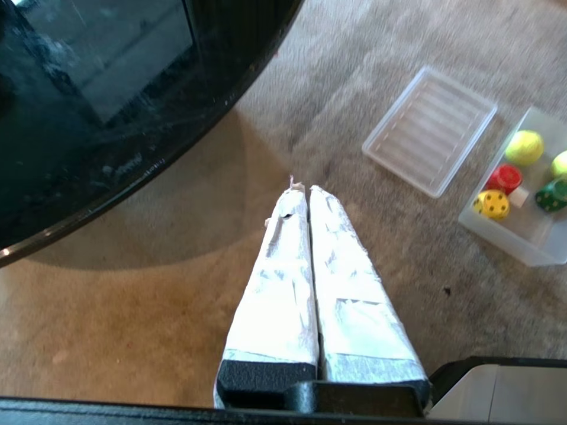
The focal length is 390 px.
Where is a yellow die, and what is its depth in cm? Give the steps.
Pixel: (491, 202)
Opposite edges: (478, 196), (508, 211)
Size in the image = √((508 − 478)² + (211 − 196)²) = 34 px
Physical size ≈ 6.0 cm
Distance from the camera = focal length × physical size / size in the image = 390 × 6.0 / 34 = 68.8 cm
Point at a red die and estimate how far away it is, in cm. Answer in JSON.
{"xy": [504, 181], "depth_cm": 72.8}
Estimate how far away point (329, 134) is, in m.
0.824
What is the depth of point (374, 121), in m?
0.832
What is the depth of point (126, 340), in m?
0.692
